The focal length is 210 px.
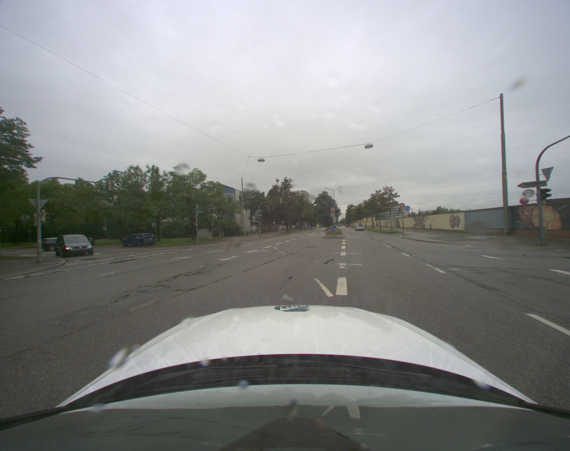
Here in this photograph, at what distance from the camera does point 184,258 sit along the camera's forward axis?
1261 centimetres

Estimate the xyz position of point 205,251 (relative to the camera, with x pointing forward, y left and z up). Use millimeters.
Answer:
(16310, 6427, -2045)

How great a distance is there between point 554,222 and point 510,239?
8.02 feet

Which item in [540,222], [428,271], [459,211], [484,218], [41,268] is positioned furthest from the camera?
[459,211]

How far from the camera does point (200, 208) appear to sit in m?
28.4

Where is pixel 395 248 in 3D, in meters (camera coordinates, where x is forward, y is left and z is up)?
(13.02, -6.52, -1.45)

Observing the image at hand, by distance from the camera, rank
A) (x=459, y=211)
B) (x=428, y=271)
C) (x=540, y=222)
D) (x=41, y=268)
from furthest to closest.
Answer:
1. (x=459, y=211)
2. (x=540, y=222)
3. (x=41, y=268)
4. (x=428, y=271)

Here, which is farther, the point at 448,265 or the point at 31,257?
the point at 31,257

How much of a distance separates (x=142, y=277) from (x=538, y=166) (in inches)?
810

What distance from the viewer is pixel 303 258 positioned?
32.3 feet

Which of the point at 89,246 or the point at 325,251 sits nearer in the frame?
the point at 325,251

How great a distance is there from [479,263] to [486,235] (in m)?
14.0

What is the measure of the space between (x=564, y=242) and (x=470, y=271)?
12227 millimetres

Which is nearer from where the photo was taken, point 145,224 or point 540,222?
point 540,222

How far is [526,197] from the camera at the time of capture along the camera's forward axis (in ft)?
41.8

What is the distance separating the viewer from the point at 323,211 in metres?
60.6

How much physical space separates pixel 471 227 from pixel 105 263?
31.5 metres

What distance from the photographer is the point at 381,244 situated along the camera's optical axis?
15.6 m

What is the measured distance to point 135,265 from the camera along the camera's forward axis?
34.5 ft

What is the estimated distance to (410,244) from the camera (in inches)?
605

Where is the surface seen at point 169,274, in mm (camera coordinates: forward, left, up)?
(7610, 4264, -1781)

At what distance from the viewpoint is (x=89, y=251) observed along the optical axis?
1796 cm

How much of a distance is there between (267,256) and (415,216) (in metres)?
36.5
